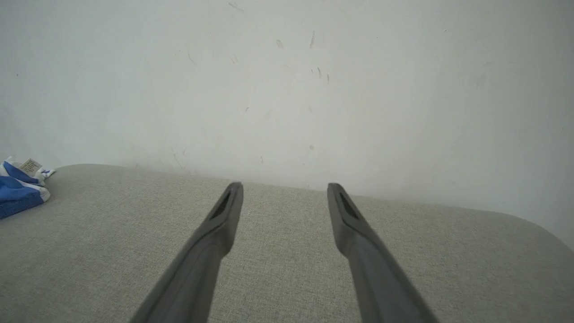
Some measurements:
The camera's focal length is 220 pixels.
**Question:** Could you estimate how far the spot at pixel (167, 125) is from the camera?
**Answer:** 58.2 centimeters.

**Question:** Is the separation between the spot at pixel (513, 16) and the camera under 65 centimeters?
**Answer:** yes

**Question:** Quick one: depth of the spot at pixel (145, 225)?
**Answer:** About 32.2 centimeters from the camera.

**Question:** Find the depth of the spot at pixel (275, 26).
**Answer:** 40.5 centimeters from the camera.

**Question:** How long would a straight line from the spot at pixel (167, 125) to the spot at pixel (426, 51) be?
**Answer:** About 60.1 centimeters, straight-line.

